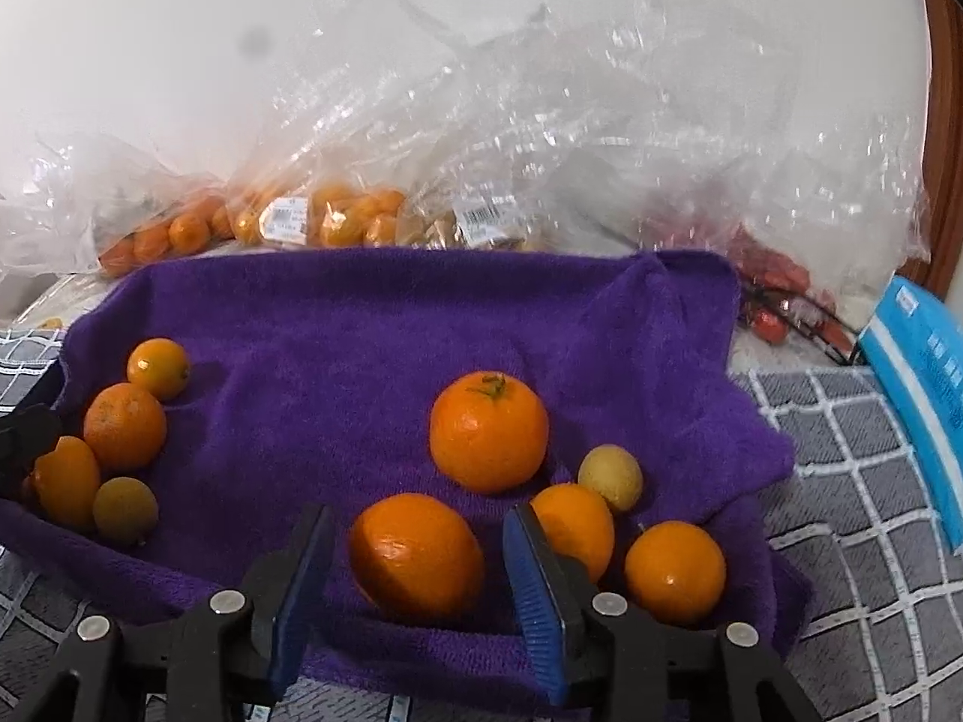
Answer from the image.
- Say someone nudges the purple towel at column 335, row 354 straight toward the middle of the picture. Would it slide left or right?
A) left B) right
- B
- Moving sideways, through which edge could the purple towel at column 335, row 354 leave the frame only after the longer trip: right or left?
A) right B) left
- A
